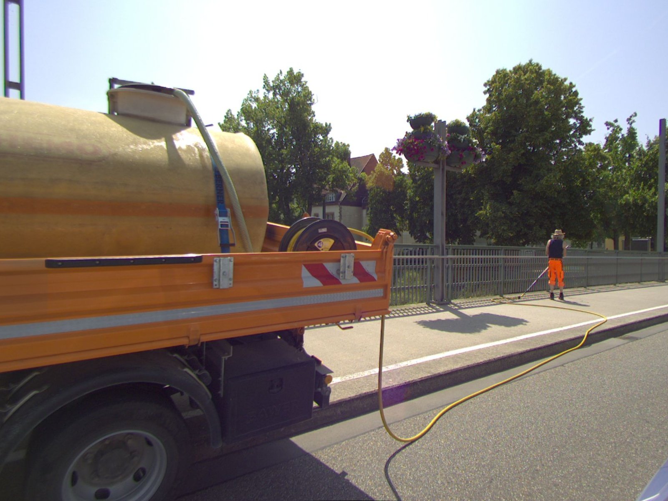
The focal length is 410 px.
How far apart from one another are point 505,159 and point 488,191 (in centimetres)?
257

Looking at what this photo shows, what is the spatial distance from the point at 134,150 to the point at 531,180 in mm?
30061

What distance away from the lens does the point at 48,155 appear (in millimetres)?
2120

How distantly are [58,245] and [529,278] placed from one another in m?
11.5

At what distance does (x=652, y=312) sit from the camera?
28.0 feet

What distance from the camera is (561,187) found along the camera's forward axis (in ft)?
94.9

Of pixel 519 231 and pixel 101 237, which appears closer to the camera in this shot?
pixel 101 237

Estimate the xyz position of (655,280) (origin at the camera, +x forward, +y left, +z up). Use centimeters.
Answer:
(1702, -1374, -124)

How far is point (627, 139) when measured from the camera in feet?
140

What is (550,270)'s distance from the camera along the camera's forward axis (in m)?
10.5

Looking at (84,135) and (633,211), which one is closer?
(84,135)

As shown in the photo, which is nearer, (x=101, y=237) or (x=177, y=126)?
(x=101, y=237)

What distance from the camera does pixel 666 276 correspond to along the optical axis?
17621 millimetres

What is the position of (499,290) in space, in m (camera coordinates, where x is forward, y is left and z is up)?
(10.50, -4.28, -0.98)

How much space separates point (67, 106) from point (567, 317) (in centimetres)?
825

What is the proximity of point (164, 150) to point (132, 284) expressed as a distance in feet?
2.97

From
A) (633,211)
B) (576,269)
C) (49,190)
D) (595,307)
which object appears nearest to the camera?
(49,190)

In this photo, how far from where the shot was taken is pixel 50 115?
2305 millimetres

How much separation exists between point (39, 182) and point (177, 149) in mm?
733

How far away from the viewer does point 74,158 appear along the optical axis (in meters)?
2.18

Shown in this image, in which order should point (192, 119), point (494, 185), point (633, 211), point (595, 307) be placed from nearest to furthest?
point (192, 119) → point (595, 307) → point (633, 211) → point (494, 185)

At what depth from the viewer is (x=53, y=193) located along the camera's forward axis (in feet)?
6.87

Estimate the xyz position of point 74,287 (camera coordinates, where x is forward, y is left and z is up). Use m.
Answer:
(1.83, 1.10, -0.15)
